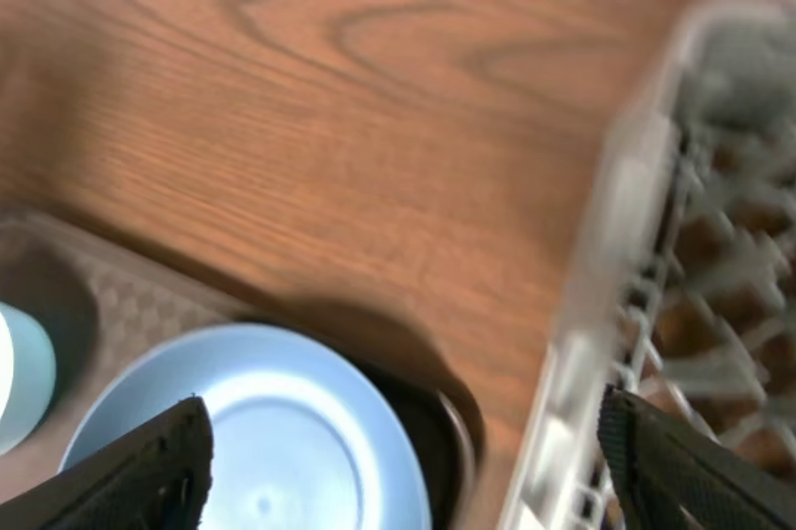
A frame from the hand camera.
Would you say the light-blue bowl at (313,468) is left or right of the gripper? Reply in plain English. To line up with the light-blue bowl at (313,468), the gripper must shift left.
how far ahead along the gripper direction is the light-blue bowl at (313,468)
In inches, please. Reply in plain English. The light-blue bowl at (313,468) lies ahead of the gripper tips, along the gripper axis, by 5.3 inches.
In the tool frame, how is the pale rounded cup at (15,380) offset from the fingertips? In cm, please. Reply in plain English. The hand-frame displacement from the fingertips to the pale rounded cup at (15,380) is 22.6 centimetres left, 10.7 centimetres down and 15.0 centimetres forward.
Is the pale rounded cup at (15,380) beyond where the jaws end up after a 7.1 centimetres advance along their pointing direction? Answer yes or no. Yes
